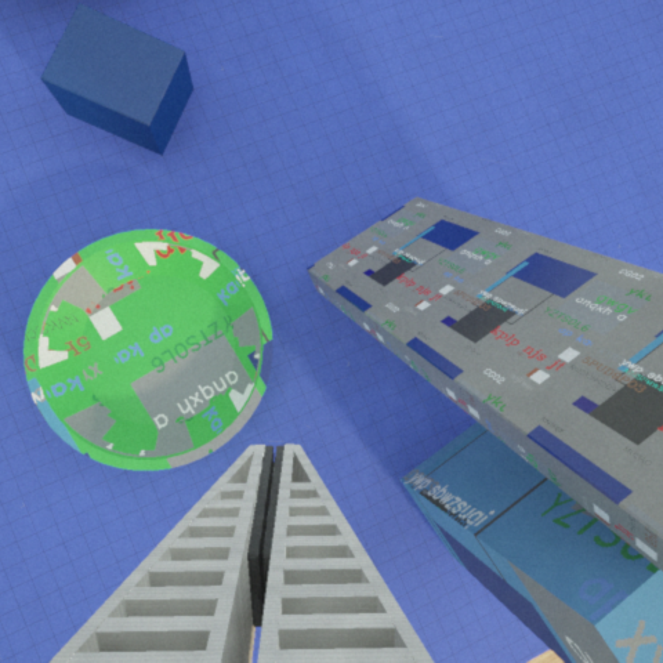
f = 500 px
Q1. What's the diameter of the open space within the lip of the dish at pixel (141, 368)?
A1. about 93 mm

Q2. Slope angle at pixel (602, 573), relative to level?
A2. about 90 degrees

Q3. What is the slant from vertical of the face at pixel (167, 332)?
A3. about 90 degrees

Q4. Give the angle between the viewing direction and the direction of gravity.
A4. about 10 degrees

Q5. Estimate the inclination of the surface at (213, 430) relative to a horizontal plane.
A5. about 50 degrees

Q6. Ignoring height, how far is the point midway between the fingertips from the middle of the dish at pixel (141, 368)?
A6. about 60 mm

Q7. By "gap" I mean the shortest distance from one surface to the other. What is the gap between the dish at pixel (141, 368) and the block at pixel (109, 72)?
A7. about 41 mm

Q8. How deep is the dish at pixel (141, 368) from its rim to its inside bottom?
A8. about 15 mm

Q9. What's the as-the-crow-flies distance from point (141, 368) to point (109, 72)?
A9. about 126 mm

